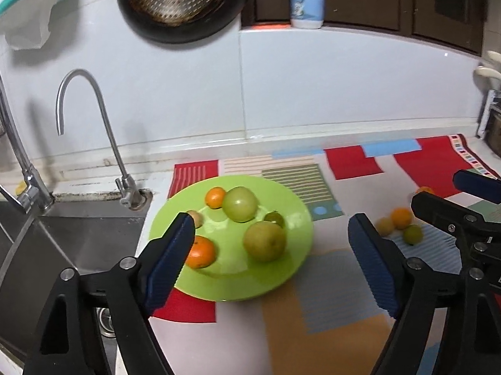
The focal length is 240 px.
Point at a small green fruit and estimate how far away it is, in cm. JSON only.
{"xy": [413, 234], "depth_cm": 26.3}
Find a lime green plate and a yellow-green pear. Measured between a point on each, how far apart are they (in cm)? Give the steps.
Lime green plate: at (297, 261), depth: about 24.9 cm
Yellow-green pear: at (265, 241), depth: about 24.6 cm
Offset in the image plane: about 4.5 cm
Depth offset = 24.9 - 24.6 = 0.3 cm
Distance = sqrt(offset in the image plane^2 + depth offset^2) = sqrt(4.5^2 + 0.3^2) = 4.5 cm
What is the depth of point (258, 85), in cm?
40.7
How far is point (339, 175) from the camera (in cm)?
41.6
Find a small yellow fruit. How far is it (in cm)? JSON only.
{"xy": [384, 225], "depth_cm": 28.4}
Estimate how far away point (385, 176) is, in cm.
40.8
